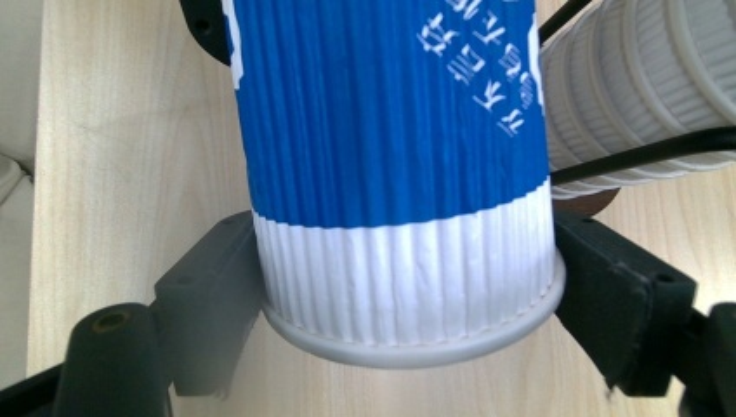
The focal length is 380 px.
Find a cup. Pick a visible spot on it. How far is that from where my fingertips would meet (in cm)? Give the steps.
Where the fingertips would meet: pixel (397, 230), depth ≈ 11.2 cm
Cup: pixel (391, 131), depth ≈ 5.3 cm
Ahead = object depth - fingertip depth = 5.3 - 11.2 = -5.9 cm
Right of the fingertips ≈ -0.5 cm
Down from the fingertips ≈ -1.7 cm
Distance = sqrt(ahead^2 + right^2 + down^2) = sqrt((-5.9)^2 + (-0.5)^2 + (-1.7)^2) = 6.2 cm
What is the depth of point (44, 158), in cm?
18.1
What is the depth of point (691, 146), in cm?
10.7
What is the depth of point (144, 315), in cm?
6.2
